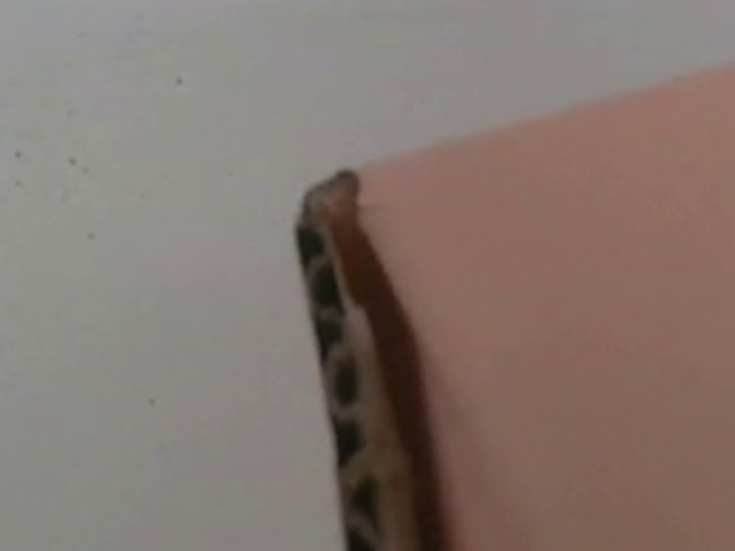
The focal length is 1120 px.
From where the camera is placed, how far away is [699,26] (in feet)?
0.816

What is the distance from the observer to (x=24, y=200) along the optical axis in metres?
0.210

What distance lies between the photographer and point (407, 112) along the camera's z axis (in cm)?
22.9

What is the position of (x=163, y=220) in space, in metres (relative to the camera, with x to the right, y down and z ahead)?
(-0.038, -0.010, 0.212)

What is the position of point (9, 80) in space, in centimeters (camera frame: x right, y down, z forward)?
(-6.9, -3.7, 22.2)

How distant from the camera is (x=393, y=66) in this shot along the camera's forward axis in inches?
9.21

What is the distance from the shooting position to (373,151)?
22.4 cm

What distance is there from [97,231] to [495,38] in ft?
0.307

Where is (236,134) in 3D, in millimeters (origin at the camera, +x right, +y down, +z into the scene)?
(-25, -27, 222)

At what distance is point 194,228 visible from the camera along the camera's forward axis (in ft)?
0.693

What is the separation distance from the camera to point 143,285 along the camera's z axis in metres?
0.205

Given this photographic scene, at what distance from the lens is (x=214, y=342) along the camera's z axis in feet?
0.659

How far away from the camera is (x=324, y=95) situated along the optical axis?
0.750ft
